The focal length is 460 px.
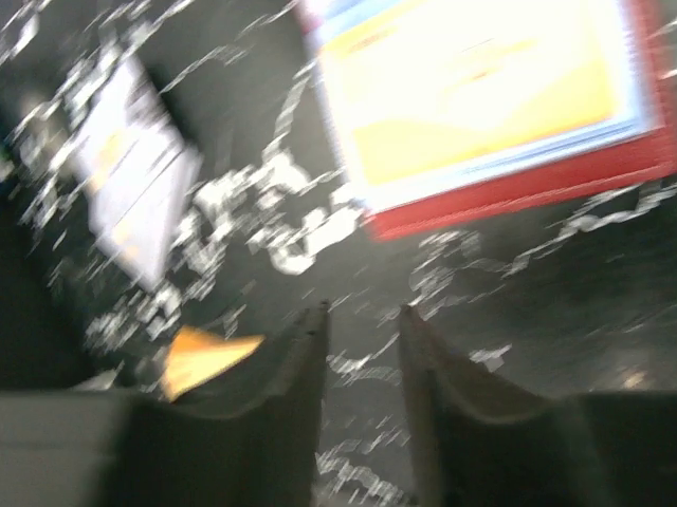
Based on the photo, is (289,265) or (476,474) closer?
(476,474)

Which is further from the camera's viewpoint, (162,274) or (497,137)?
(162,274)

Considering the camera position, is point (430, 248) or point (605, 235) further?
point (430, 248)

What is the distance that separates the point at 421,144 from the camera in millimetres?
154

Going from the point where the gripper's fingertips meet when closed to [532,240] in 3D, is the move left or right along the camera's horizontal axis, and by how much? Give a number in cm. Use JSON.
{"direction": "right", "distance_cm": 5.9}

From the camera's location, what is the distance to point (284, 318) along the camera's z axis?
23.1 centimetres

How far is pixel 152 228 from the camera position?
0.851ft

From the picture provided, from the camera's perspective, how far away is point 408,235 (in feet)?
0.589

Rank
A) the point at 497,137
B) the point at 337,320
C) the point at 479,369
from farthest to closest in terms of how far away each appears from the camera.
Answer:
the point at 337,320 → the point at 497,137 → the point at 479,369

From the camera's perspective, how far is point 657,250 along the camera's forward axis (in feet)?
0.435

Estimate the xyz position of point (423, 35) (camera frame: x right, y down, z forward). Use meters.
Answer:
(0.027, -0.070, 0.145)

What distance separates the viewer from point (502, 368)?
0.172 m

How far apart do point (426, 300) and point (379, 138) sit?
0.218 ft

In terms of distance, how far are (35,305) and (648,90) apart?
1.314 feet

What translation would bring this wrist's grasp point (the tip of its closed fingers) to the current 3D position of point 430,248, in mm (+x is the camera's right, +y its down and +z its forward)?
(28, -21, 27)

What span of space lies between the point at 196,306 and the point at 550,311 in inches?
7.61

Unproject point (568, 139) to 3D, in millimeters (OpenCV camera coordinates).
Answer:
(68, -33, 130)

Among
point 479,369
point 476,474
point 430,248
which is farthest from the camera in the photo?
point 430,248

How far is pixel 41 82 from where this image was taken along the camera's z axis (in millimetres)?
294

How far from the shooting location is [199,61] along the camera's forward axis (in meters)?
0.216

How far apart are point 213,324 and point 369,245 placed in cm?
12.0

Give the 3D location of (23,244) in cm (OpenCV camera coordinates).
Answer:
(-24.3, -0.7, 36.7)

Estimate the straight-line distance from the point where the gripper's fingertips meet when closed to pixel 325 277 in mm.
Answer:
62

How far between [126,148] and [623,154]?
0.232m

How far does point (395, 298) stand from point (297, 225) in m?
0.056

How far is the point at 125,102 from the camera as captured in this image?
0.787 ft

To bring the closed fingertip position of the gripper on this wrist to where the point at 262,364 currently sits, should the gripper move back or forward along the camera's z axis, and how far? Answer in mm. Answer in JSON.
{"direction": "back", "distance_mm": 56}
